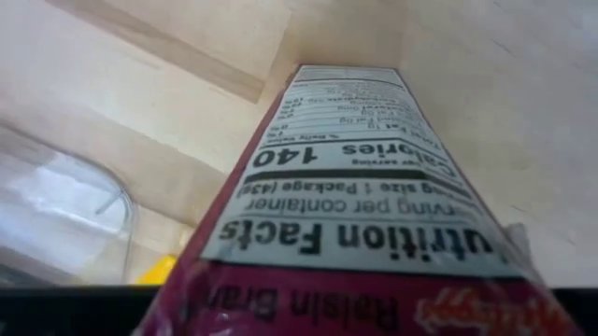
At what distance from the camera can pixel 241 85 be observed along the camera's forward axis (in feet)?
0.435

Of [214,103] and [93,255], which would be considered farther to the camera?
[93,255]

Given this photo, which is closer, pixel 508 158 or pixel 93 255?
pixel 508 158

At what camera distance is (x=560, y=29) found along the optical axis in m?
0.104

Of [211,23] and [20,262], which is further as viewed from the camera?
[20,262]

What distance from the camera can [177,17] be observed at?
12.2 cm

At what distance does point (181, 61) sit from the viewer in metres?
0.131

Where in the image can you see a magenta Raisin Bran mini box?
(355, 187)

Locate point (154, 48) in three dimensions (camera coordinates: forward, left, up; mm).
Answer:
(130, 64, 53)

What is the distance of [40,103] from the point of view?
0.505 ft

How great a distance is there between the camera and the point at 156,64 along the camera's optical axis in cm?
13.3

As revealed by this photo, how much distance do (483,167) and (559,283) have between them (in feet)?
0.301

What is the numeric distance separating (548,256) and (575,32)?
11.1 centimetres

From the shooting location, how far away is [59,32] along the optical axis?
133mm

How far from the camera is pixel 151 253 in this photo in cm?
20.4

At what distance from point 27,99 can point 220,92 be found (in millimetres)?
106

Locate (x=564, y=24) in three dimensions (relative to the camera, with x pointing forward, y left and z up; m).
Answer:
(0.103, -0.091, 0.050)

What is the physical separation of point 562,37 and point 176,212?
0.196m
